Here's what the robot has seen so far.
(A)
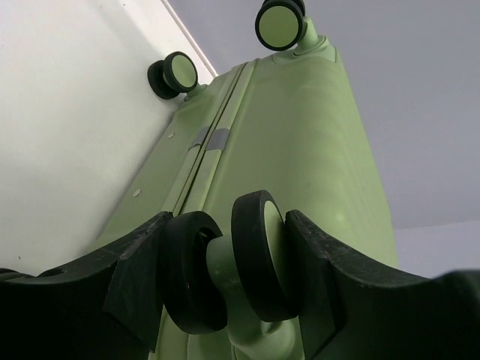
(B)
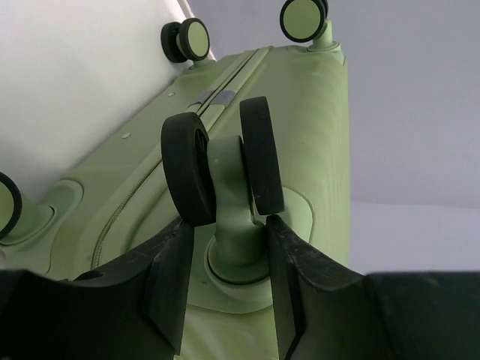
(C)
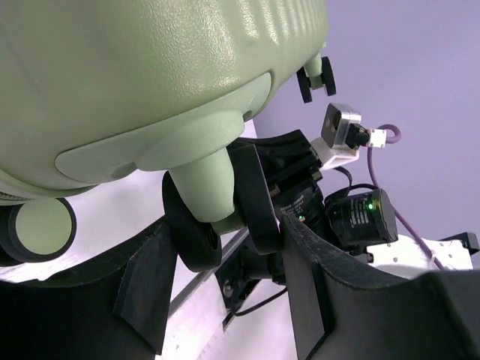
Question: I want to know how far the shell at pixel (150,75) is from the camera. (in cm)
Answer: 8.3 centimetres

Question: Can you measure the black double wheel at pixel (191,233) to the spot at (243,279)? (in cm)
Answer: 46.2 centimetres

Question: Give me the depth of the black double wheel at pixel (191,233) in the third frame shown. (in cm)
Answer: 13.0 centimetres

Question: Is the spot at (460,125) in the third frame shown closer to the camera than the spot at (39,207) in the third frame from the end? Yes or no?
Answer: no

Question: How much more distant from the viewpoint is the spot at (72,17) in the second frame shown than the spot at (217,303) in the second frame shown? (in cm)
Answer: 15.8 centimetres

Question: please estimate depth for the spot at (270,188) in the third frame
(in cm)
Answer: 30.3 centimetres

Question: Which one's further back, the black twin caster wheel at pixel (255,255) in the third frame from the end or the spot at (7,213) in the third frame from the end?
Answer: the spot at (7,213) in the third frame from the end

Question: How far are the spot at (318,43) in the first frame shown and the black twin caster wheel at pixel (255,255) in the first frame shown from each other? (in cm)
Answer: 31.4 centimetres

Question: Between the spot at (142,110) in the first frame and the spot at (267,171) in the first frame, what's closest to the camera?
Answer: the spot at (267,171) in the first frame

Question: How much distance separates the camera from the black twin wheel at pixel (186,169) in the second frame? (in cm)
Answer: 11.9 centimetres

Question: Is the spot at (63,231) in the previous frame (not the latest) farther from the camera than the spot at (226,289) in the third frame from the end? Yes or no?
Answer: yes

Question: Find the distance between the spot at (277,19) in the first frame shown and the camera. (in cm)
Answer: 32.9 centimetres

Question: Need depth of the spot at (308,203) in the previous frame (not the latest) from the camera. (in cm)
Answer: 18.2 centimetres

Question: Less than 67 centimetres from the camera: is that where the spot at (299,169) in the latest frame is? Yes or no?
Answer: yes

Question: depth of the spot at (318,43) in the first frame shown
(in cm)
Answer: 34.1 centimetres

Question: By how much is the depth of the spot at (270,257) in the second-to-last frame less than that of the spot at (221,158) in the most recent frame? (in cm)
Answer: 3.5 centimetres

